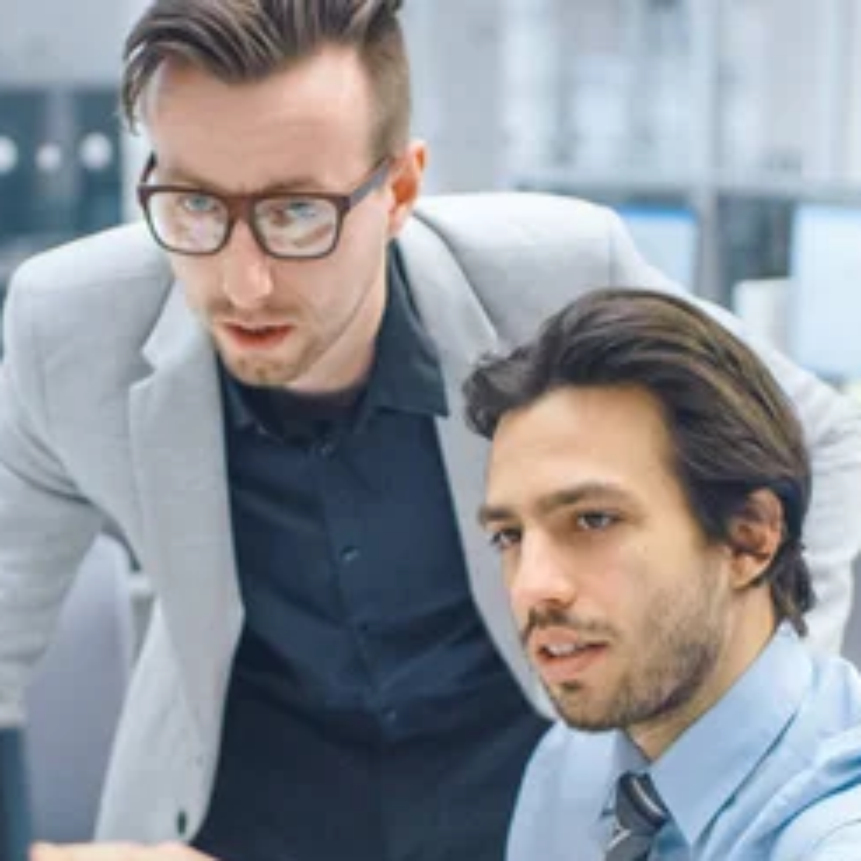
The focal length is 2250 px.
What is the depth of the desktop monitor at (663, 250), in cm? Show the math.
Opposite edges: (680, 206), (681, 285)
True size ≈ 15.7 cm
Size in pixels = √((681 − 680)² + (285 − 206)²) = 79 px
Distance from the camera = focal length × true size ÷ size in pixels = 2250 × 15.7 ÷ 79 = 447.2 cm
